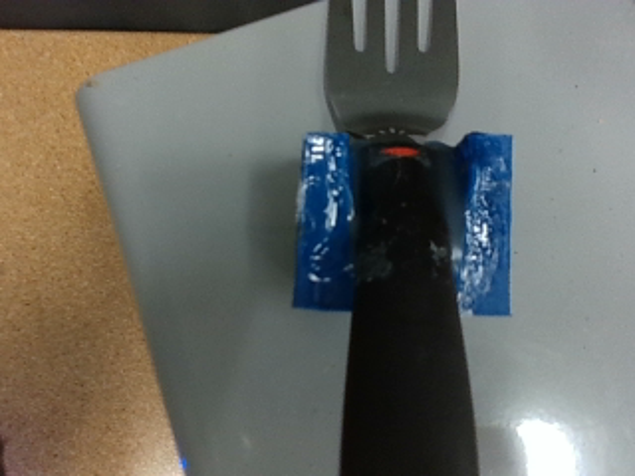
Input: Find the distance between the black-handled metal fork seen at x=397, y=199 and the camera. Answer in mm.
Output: Approximately 139mm
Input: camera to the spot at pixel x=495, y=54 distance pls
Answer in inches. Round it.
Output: Approximately 8in
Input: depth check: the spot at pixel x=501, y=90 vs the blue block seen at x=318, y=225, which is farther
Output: The spot at pixel x=501, y=90
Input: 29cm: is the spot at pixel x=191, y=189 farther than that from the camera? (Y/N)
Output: N
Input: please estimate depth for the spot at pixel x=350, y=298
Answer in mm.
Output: Approximately 136mm
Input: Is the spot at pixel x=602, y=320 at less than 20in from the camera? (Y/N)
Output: Y
